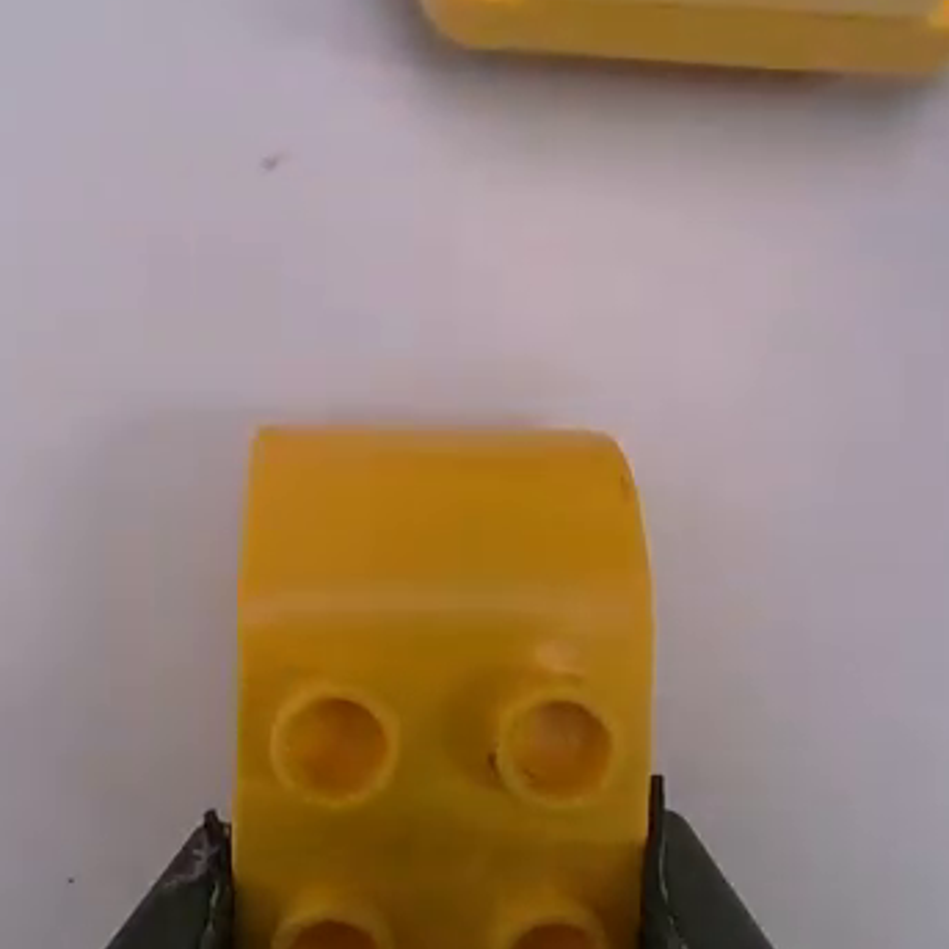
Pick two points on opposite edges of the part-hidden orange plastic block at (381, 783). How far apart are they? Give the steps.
Actual size ≈ 3.0 cm
Edges: (238, 783), (646, 783)
Size in the image = 646 - 238 = 408 px
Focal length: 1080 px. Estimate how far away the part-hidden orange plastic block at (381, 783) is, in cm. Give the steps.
Depth = focal length · actual size / size in the image = 1080 · 3.0 / 408 = 7.9 cm
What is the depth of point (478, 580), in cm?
8.1
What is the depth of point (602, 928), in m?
0.08
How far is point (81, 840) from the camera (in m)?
0.11
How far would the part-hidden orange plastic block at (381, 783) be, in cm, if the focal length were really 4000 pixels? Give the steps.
Depth = focal length · actual size / size in the image = 4000 · 3.0 / 408 = 29.4 cm
